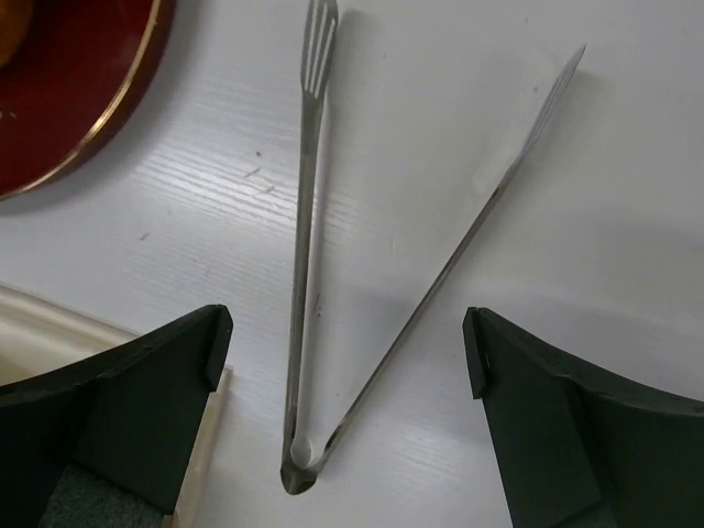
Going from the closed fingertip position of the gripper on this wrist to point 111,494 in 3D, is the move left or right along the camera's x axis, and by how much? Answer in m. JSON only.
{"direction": "left", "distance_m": 0.045}

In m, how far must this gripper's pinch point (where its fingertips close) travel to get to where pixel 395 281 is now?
0.10

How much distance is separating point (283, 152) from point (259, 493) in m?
0.21

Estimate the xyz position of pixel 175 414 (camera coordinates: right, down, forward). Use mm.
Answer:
(-50, 41, 115)

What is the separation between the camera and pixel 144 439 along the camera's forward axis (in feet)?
0.32

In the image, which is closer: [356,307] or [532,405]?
[532,405]

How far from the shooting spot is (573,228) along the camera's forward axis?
230mm

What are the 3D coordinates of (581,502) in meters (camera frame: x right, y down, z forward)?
(0.039, 0.043, 0.076)

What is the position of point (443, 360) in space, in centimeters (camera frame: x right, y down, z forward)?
(4.6, 5.6, 24.5)

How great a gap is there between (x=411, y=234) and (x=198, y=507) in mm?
219

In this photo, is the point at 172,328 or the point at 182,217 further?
the point at 182,217

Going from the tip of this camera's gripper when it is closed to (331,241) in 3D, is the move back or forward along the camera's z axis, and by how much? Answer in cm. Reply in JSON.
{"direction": "forward", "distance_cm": 10.0}

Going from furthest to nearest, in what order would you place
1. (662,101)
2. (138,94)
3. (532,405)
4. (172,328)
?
(138,94), (662,101), (172,328), (532,405)

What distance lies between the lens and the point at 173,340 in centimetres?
11.3

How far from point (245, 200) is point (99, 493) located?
0.19 m

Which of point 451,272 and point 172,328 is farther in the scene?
point 451,272

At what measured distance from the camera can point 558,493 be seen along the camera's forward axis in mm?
84

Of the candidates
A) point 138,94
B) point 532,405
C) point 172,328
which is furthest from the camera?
point 138,94

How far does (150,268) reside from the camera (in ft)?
0.88

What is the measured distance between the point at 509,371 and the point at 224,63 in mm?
233

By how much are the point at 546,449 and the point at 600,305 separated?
16.8 cm

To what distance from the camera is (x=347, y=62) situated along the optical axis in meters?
0.24

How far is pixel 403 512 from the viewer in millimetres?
255

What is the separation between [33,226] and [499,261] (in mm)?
293

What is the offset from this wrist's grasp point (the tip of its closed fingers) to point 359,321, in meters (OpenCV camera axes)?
(0.004, 0.016, 0.101)

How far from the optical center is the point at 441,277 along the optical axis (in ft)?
0.79

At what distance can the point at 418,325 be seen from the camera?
246mm
